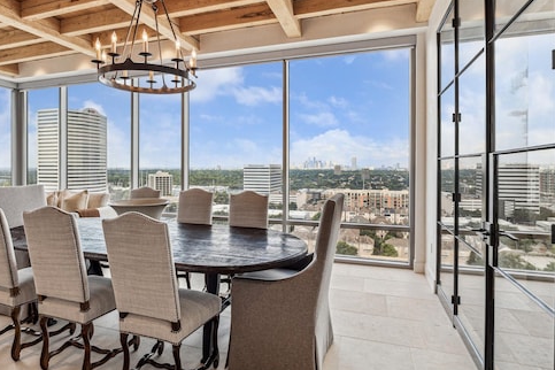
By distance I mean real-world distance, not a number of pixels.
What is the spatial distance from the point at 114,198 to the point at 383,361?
202 inches

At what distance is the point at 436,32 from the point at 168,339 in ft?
12.0

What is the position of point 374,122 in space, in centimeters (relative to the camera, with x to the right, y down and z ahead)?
(124, -82, 450)

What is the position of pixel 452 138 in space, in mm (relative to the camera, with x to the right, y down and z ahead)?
(1506, -412, 3042)

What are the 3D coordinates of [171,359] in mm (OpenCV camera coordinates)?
(-729, 1184, 2395)

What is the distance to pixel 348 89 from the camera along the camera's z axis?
4545 mm

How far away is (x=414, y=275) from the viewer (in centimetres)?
423

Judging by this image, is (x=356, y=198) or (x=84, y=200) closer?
(x=356, y=198)

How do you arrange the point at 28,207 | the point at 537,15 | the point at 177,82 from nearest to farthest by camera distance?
the point at 537,15 < the point at 177,82 < the point at 28,207

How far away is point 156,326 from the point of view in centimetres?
190

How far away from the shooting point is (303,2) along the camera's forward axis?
12.2ft

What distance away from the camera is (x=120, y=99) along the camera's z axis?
18.6ft

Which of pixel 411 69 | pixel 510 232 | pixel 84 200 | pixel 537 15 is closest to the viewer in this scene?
pixel 537 15

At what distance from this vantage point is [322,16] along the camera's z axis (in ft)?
13.7

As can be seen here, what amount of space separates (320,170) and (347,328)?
2.28 m

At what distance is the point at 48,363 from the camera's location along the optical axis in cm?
227

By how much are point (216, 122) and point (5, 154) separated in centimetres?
432

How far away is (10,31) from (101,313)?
446 centimetres

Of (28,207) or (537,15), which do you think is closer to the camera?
(537,15)

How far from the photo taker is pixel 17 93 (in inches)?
246

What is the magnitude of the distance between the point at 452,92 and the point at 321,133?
189 centimetres

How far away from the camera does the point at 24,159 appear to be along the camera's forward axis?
638 cm

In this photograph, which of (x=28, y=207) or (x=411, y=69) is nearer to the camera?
(x=28, y=207)
